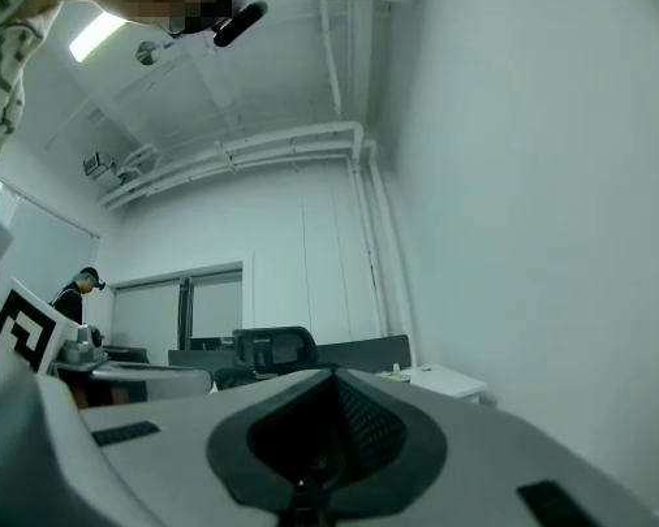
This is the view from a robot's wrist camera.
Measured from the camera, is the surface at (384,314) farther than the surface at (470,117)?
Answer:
Yes.
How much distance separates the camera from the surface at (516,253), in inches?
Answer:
24.1
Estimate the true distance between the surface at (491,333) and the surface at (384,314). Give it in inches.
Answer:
29.4
